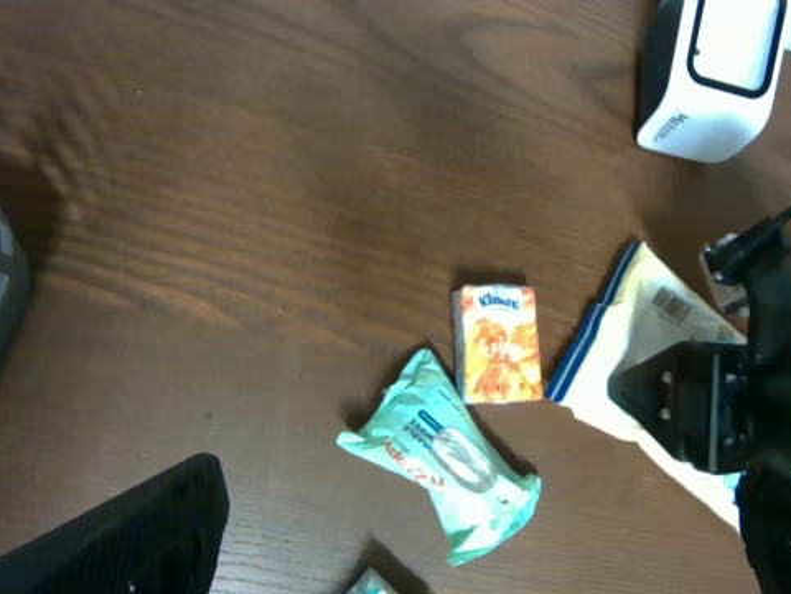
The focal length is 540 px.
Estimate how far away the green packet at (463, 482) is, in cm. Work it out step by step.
Physical span: about 11.1 cm
Edge pixels: (384, 397), (512, 534)
Apparent span = sqrt((512 - 384)^2 + (534 - 397)^2) = 187 px
Depth = focal length * physical span / apparent span = 540 * 11.1 / 187 = 32.1 cm
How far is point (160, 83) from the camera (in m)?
0.34
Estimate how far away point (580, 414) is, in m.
0.38
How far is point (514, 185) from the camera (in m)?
0.40
